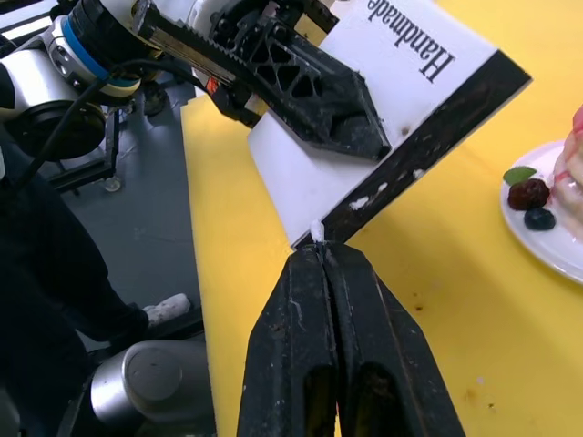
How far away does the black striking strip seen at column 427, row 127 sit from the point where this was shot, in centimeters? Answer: 9.4 centimeters
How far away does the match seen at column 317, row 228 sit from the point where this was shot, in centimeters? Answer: 10.9 centimeters
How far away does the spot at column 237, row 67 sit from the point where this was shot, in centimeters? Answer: 12.5 centimeters
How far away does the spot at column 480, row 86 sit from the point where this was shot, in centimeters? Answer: 8.8 centimeters
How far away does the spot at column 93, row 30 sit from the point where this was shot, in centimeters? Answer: 22.8 centimeters
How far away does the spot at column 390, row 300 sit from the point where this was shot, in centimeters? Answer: 7.3 centimeters
